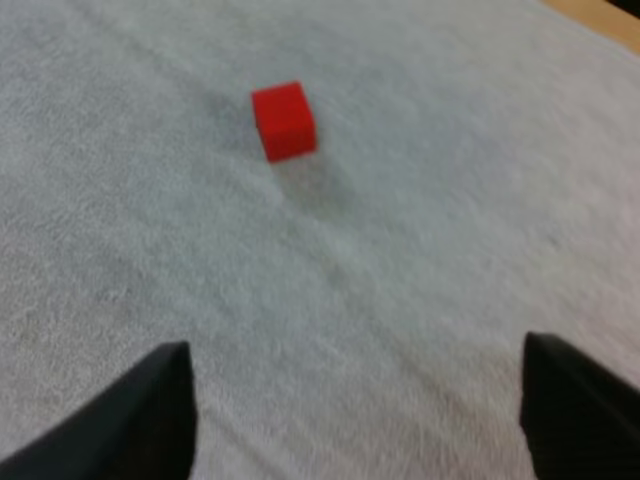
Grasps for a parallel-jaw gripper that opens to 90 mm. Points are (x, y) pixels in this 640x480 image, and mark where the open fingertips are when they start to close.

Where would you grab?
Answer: [[245, 139], [320, 119]]

